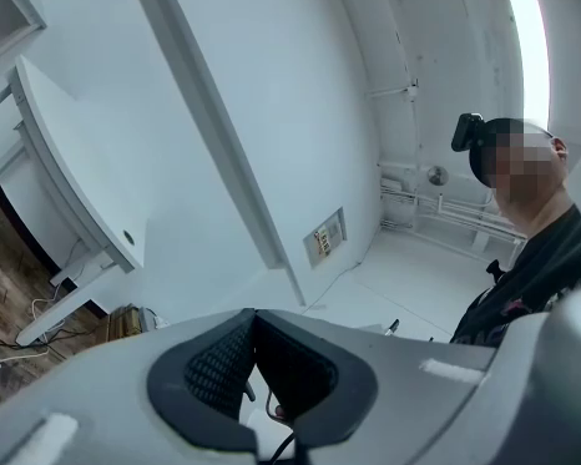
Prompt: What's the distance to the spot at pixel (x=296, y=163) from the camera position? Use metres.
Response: Approximately 1.318 metres.

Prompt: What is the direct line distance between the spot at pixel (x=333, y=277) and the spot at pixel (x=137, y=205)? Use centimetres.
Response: About 201.4 centimetres.

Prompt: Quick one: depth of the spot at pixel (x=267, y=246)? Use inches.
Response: 62.2 inches from the camera.

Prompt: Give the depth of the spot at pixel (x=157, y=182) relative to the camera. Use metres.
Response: Depth: 0.887 metres.

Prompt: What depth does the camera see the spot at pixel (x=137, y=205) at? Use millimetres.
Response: Estimated at 851 millimetres.

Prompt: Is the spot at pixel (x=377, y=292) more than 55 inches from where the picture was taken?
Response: yes

